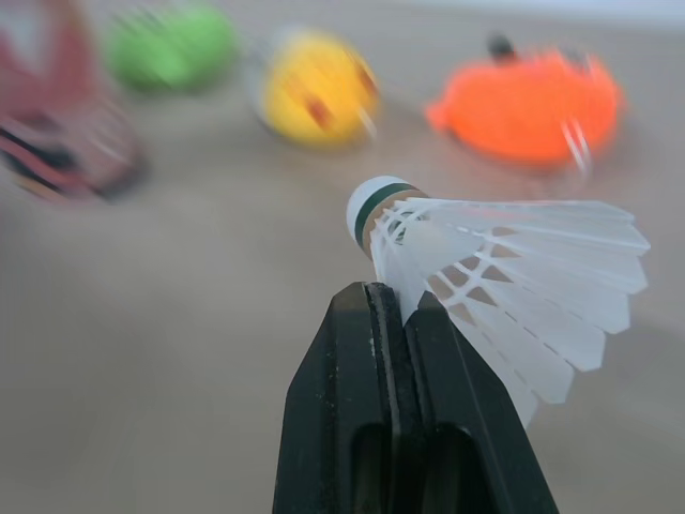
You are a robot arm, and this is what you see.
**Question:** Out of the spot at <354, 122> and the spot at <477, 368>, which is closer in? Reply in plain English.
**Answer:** The spot at <477, 368> is in front.

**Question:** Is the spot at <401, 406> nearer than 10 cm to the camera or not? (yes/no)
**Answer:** yes

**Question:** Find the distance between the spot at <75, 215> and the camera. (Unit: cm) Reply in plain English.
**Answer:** Maybe 21.1 cm.

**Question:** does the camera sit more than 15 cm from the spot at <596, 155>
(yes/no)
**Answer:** yes

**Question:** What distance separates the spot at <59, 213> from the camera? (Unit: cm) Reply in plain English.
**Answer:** The depth is 21.3 cm.

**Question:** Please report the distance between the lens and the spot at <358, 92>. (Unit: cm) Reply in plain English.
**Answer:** It's 23.1 cm away.

